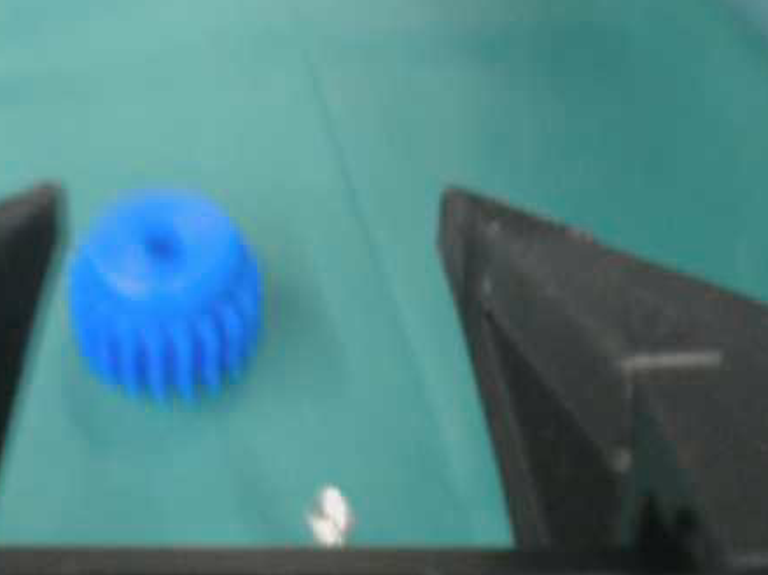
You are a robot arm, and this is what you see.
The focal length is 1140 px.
| width of the gear | 6.5 cm |
| nearest pick (the gear, the shaft) | The shaft |
